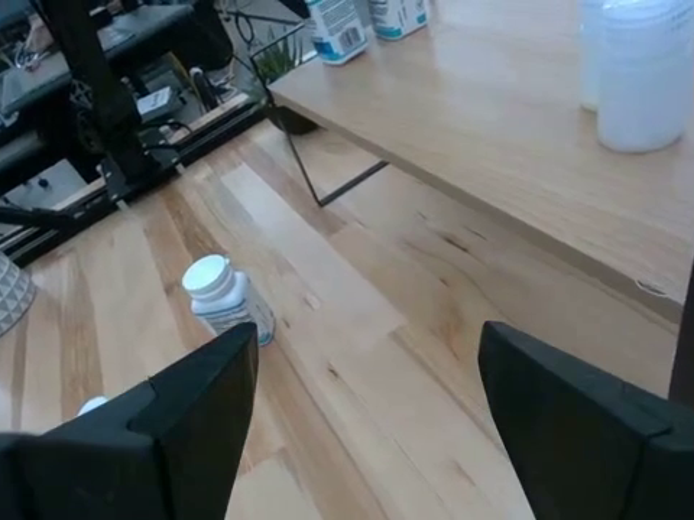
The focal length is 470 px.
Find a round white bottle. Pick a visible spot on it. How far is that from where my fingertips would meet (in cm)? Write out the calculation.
Where the fingertips would meet: at (374, 347), depth ≈ 10.9 cm
Round white bottle: at (227, 302), depth ≈ 37.8 cm
Forward = object depth − fingertip depth = 37.8 − 10.9 = 26.9 cm
Right of the fingertips ≈ -9.2 cm
Down from the fingertips ≈ 0.9 cm
Total distance = √(forward² + right² + down²) = √(26.9² + (-9.2)² + 0.9²) = 28.4 cm
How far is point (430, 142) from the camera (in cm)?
27.3
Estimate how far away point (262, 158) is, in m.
0.687
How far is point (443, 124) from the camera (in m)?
0.280
